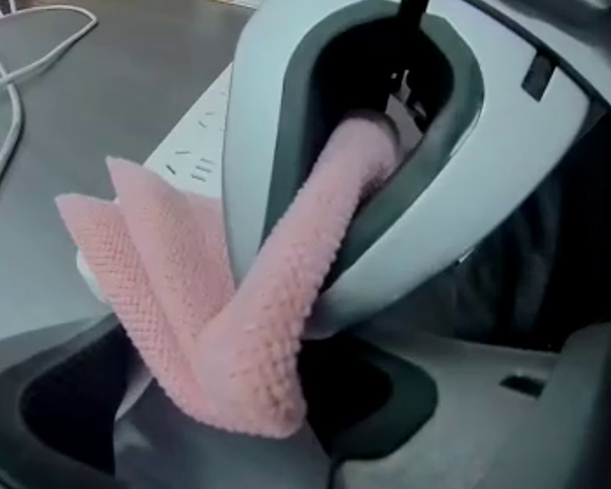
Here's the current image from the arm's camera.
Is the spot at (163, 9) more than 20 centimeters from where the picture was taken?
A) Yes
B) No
A) Yes

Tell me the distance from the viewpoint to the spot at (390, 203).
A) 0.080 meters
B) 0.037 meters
A) 0.080 meters

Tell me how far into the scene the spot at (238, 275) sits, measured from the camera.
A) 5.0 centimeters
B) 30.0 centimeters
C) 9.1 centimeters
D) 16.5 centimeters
C) 9.1 centimeters

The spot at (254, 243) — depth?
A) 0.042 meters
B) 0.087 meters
B) 0.087 meters

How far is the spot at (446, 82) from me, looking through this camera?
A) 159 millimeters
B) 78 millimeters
B) 78 millimeters

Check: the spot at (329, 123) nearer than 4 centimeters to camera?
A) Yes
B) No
B) No

